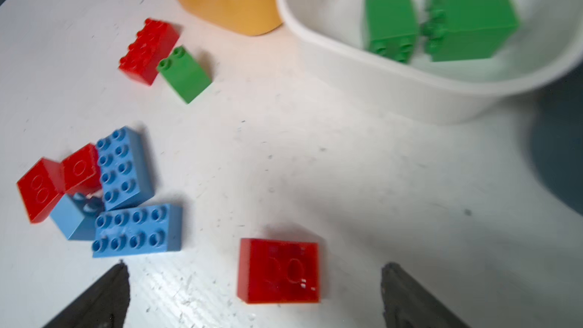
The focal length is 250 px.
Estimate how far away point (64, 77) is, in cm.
30.8
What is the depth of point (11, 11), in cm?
40.8
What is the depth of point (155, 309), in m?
0.183
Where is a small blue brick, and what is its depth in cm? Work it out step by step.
Position in the image: (143, 229)
Endpoints: (95, 234), (181, 226)
Apparent size = sqrt((181 - 95)^2 + (234 - 226)^2) = 86 px
Actual size: about 6.8 cm
Depth = focal length * actual size / apparent size = 250 * 6.8 / 86 = 19.8 cm
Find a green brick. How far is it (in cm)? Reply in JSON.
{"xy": [472, 21], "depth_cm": 16.3}
